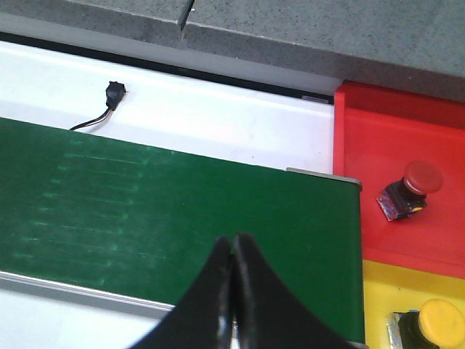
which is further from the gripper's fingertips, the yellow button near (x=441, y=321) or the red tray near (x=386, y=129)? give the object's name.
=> the red tray
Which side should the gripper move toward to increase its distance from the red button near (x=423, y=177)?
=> left
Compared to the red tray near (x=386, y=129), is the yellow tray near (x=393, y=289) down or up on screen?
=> down
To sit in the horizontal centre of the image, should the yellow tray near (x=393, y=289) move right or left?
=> left
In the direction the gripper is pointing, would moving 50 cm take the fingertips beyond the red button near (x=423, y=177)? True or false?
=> true
